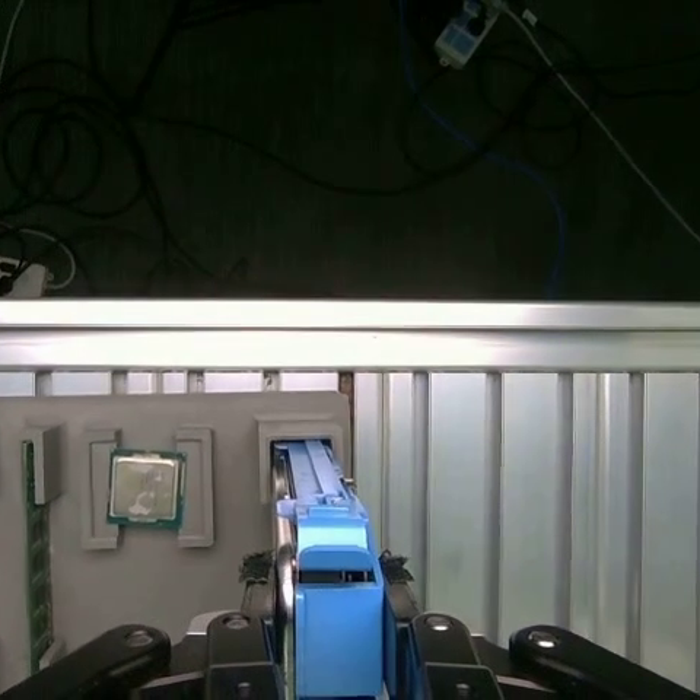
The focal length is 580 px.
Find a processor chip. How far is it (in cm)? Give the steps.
Location: (146, 480)
Edges: (144, 525), (148, 451)
Apparent size = sqrt((148 - 144)^2 + (525 - 451)^2) = 74 px
Actual size: about 3.7 cm
Depth = focal length * actual size / apparent size = 580 * 3.7 / 74 = 29.0 cm
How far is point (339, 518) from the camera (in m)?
0.146
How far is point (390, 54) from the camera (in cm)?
110.0
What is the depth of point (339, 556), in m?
0.137
